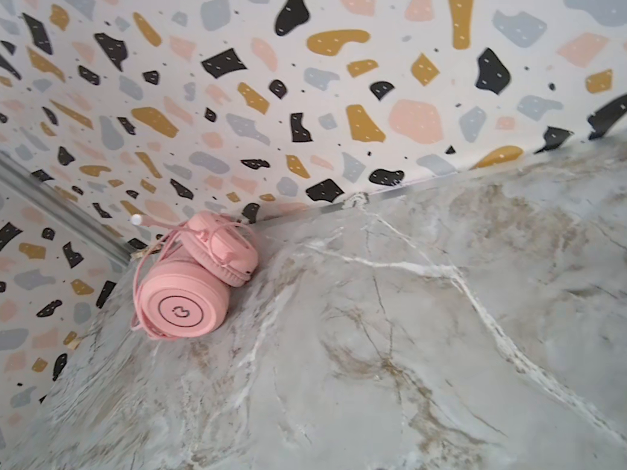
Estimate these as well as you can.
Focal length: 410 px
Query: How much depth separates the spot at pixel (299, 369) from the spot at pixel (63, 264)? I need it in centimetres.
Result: 43.6 cm
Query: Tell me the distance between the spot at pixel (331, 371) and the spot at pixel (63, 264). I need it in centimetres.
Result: 67.5 cm
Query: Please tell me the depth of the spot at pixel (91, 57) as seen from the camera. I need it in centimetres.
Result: 54.4 cm
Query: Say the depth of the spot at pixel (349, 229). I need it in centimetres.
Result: 49.3 cm
